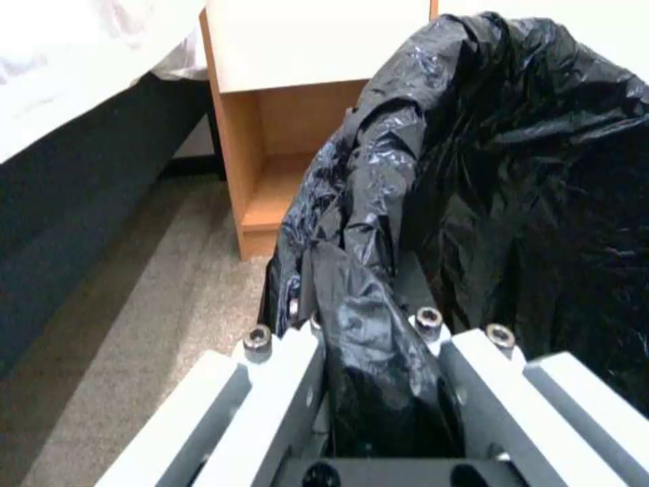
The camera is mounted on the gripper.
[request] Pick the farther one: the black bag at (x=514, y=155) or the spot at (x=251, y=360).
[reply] The black bag at (x=514, y=155).
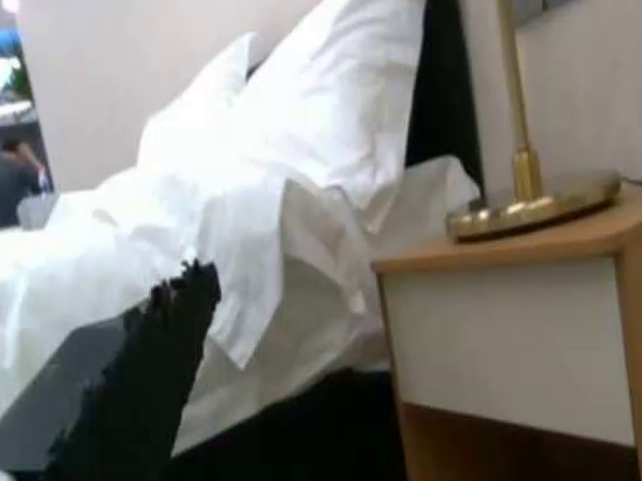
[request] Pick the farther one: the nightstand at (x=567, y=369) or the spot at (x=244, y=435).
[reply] The spot at (x=244, y=435).
